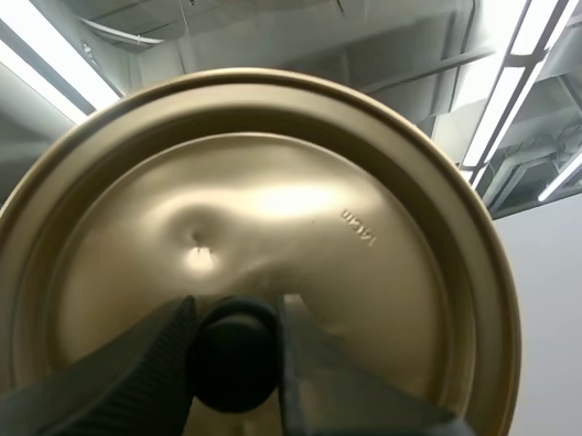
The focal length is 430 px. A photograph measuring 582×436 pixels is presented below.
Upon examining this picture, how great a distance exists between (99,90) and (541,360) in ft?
5.915

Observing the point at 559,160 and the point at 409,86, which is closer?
the point at 409,86

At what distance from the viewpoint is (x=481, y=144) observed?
2.974 m

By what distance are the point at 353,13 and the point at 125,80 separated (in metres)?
1.154

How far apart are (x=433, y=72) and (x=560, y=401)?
6.927 ft

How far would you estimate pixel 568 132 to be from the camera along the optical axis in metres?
4.372

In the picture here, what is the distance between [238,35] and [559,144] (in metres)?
4.021

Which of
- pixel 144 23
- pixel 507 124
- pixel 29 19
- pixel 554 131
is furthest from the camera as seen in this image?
pixel 554 131

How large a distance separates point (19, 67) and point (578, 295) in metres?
1.845

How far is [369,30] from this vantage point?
76.02 inches

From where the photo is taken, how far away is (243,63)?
199.4cm

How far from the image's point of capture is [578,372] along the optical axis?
16.24 inches

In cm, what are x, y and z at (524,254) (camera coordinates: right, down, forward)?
(24.7, 3.9, 45.7)

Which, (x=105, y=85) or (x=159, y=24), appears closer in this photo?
(x=105, y=85)

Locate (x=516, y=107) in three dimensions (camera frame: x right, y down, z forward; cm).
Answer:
(132.2, -65.2, 250.6)

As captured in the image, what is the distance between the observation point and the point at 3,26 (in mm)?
1411

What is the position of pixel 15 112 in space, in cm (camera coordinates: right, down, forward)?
(-130.6, -50.1, 198.1)

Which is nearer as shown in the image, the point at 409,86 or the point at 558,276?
the point at 558,276

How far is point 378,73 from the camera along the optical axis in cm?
218.8

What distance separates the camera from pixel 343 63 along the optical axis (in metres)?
2.089

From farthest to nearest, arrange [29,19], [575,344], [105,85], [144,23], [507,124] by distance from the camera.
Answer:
[507,124], [144,23], [105,85], [29,19], [575,344]

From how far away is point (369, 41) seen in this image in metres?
1.986

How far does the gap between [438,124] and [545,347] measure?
116.06 inches
